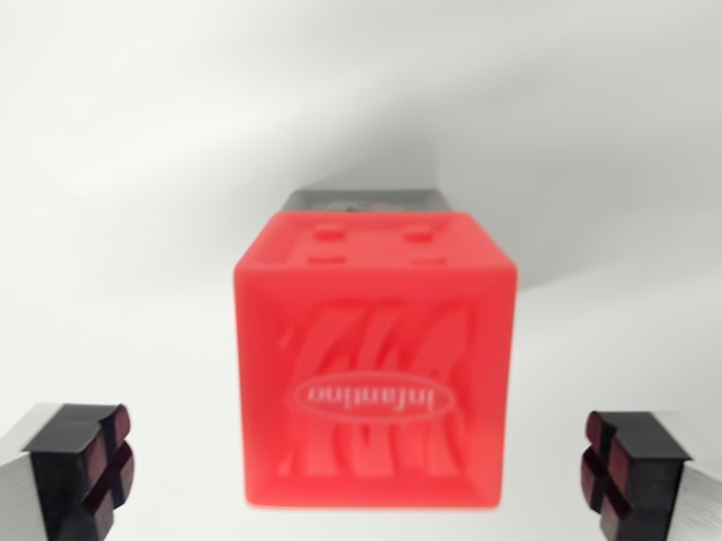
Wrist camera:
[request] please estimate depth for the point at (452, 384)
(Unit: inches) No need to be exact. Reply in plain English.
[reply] From the lens, the point at (452, 384) is about 4 in away.
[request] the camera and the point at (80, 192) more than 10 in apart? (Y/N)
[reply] N
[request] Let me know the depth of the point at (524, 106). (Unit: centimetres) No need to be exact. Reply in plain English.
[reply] In camera coordinates, the point at (524, 106) has a depth of 20 cm.
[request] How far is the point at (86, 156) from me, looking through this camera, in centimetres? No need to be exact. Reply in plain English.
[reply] Seen from the camera, the point at (86, 156) lies at a depth of 20 cm.
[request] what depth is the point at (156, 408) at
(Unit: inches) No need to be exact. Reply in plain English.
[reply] In camera coordinates, the point at (156, 408) has a depth of 9 in.
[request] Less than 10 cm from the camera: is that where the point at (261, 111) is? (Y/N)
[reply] N
